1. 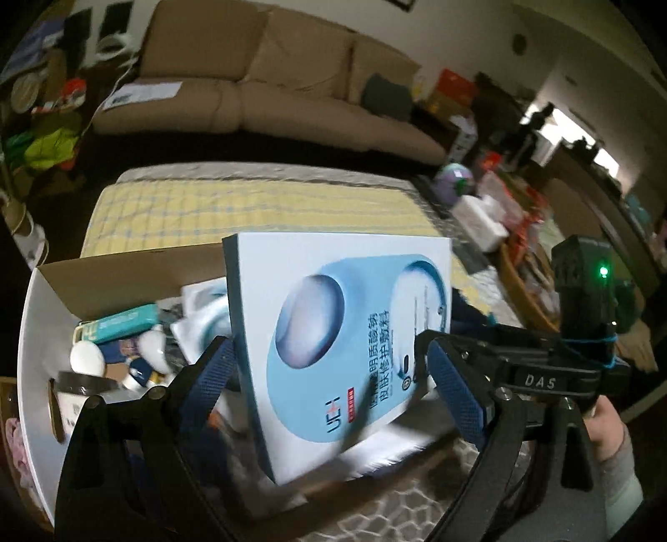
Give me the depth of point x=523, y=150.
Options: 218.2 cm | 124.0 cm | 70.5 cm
218.2 cm

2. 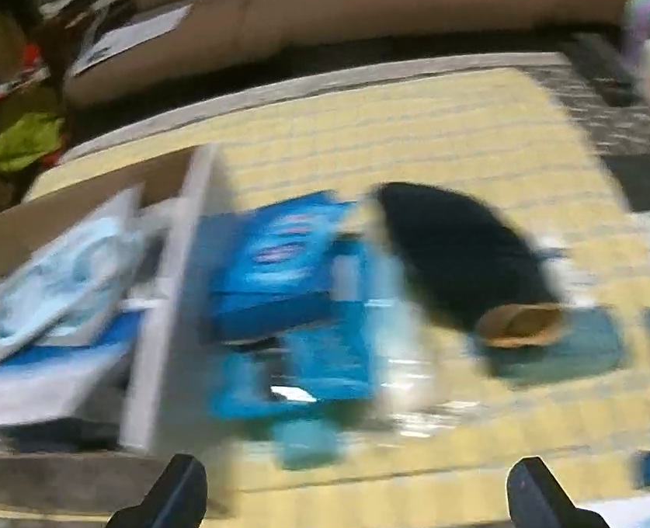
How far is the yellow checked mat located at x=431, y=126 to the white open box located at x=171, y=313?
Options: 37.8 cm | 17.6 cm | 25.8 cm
37.8 cm

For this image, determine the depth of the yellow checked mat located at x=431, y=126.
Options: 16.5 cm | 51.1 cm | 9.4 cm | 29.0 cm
51.1 cm

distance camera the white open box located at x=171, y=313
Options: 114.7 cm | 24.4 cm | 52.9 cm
24.4 cm

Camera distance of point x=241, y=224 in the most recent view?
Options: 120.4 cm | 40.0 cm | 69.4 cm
40.0 cm

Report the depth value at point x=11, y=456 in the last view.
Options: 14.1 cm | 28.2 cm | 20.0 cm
20.0 cm

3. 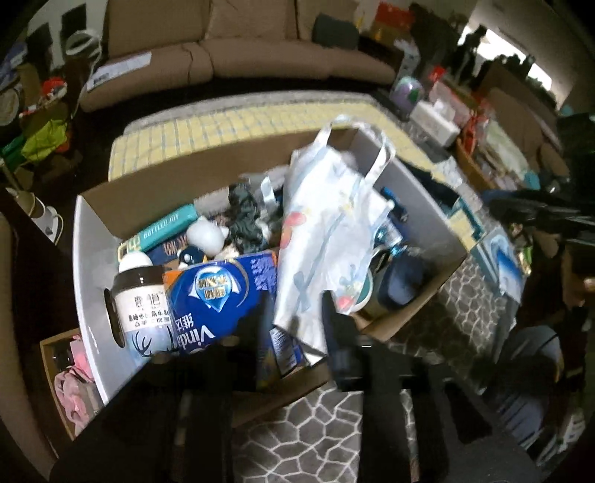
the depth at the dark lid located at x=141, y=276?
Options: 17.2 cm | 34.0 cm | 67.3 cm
17.2 cm

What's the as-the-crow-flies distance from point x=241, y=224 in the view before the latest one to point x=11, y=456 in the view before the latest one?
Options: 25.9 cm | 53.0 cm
25.9 cm

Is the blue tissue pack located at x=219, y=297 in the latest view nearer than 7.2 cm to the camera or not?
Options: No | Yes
No

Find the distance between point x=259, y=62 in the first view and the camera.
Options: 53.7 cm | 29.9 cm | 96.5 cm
96.5 cm

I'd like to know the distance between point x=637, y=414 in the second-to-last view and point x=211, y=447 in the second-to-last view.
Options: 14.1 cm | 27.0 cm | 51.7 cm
27.0 cm

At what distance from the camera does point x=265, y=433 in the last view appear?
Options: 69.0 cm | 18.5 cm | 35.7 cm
18.5 cm

